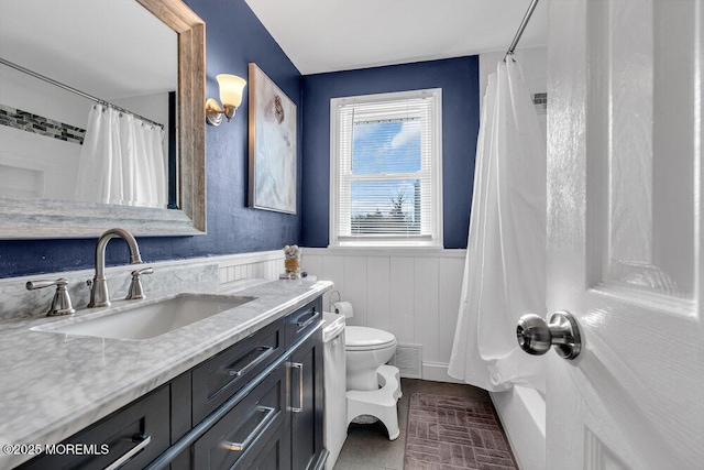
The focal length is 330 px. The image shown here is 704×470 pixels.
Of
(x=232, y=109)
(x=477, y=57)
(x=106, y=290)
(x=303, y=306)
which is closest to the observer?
(x=106, y=290)

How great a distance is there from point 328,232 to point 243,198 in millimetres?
967

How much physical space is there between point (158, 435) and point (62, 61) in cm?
113

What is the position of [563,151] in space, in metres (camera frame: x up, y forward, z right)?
(0.13, 0.53, 0.34)

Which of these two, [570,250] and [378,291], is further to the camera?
[378,291]

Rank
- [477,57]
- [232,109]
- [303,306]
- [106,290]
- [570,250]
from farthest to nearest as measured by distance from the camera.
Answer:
[477,57] > [232,109] > [303,306] > [106,290] > [570,250]

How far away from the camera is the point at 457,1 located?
1.98 meters

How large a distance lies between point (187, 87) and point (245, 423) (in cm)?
138

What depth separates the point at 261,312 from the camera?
3.24 ft

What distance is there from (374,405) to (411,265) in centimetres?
109

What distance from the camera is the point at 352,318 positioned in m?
2.70

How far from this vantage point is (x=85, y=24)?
1.08 m

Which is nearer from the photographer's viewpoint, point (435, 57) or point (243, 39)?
point (243, 39)

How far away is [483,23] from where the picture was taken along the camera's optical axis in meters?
2.18

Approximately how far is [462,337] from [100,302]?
191cm

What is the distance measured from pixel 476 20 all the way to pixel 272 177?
1682 millimetres

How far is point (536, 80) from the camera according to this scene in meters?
2.36

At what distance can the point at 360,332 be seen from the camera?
220 centimetres

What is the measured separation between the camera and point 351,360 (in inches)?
76.7

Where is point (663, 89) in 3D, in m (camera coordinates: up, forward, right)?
(0.14, 0.32, 0.30)

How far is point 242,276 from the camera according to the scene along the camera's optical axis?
75.9 inches

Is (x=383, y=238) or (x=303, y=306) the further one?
(x=383, y=238)

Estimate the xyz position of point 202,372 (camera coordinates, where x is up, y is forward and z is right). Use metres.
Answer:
(-0.30, 0.71, -0.32)
